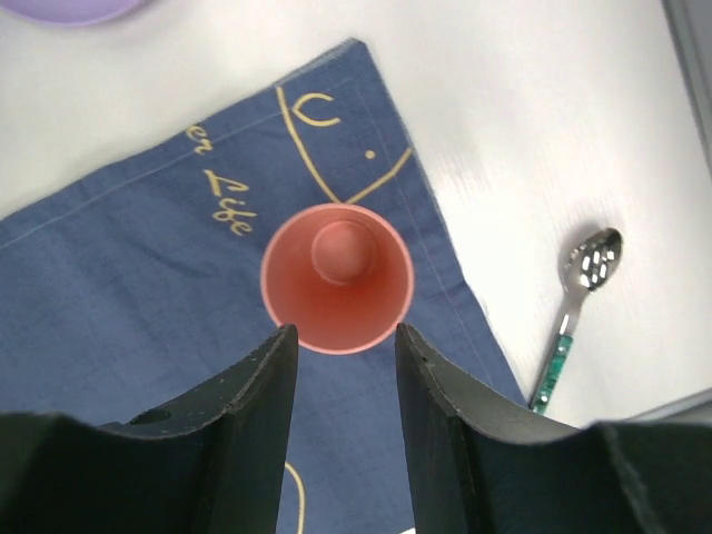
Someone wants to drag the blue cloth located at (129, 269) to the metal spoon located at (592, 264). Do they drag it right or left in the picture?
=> right
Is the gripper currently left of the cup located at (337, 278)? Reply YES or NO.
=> NO
